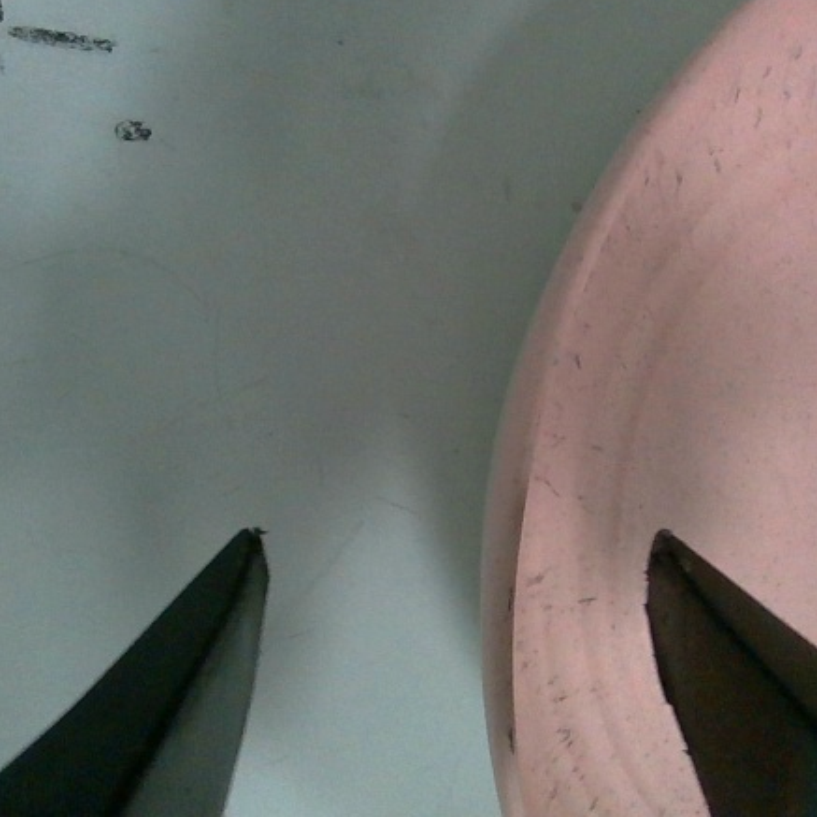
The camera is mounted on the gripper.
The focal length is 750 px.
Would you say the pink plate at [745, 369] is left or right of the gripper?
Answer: Looks like right.
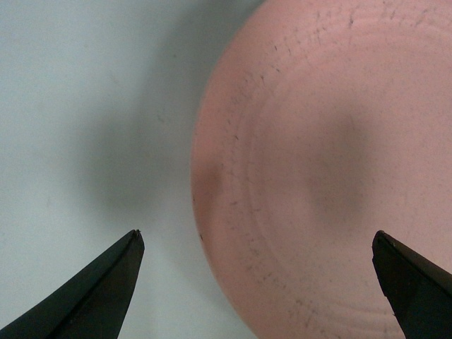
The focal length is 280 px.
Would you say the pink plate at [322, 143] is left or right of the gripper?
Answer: Looks like right.
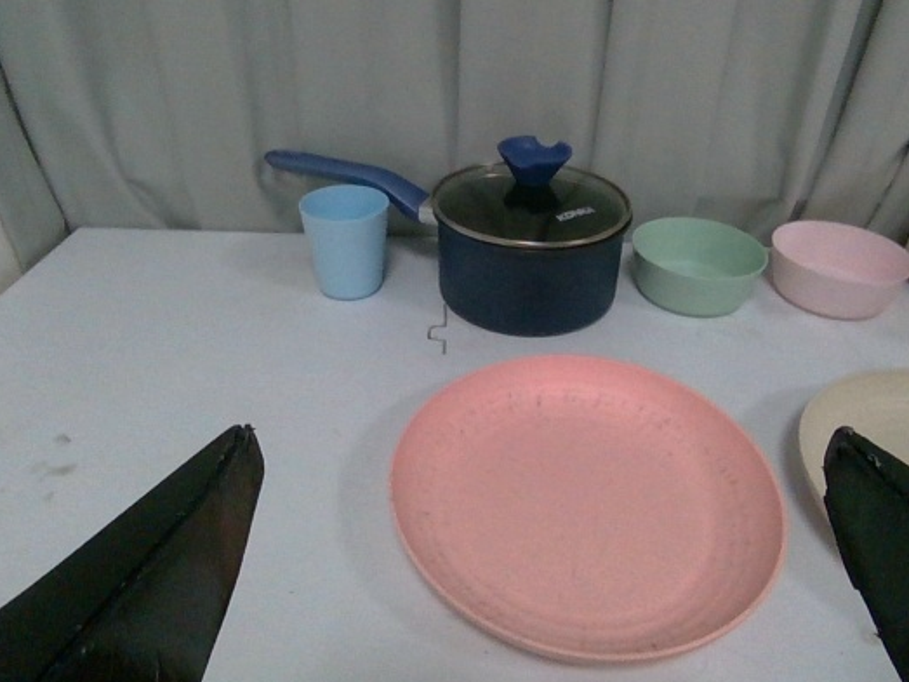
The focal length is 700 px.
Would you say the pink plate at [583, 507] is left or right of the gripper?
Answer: Looks like right.
